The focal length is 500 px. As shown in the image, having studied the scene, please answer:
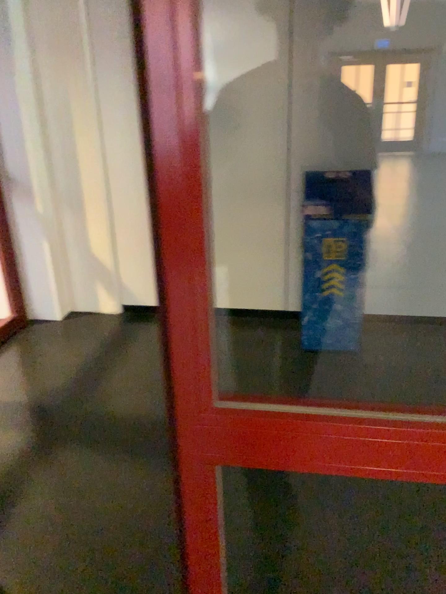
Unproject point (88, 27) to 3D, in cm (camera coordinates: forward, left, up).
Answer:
(308, 83, 163)

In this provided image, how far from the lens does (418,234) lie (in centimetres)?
322

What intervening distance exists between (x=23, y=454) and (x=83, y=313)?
1.64 meters

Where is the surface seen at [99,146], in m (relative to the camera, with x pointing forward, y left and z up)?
(3.36, 0.83, 0.98)

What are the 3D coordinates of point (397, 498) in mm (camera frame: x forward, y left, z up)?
(1981, -698, -832)

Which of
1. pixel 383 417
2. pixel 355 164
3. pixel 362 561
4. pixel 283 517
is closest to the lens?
pixel 383 417

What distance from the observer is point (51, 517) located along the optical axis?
1951mm

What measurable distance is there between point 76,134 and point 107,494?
7.71 ft

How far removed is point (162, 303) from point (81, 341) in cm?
283

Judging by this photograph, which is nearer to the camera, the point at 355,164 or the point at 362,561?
the point at 355,164

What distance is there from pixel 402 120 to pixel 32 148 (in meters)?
2.35

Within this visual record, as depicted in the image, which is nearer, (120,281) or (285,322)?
(285,322)

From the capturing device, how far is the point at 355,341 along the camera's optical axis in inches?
121

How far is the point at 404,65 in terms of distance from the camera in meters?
2.88

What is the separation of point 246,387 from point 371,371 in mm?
754

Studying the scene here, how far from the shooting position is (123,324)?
11.8 ft

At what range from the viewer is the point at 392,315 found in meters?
3.44

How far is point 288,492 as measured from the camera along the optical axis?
6.68 feet

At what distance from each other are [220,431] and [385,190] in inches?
109

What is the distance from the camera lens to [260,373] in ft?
9.44

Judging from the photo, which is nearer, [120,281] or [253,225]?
[253,225]

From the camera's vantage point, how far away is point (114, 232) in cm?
358

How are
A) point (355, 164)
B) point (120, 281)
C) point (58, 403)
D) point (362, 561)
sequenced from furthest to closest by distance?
point (120, 281) → point (58, 403) → point (362, 561) → point (355, 164)
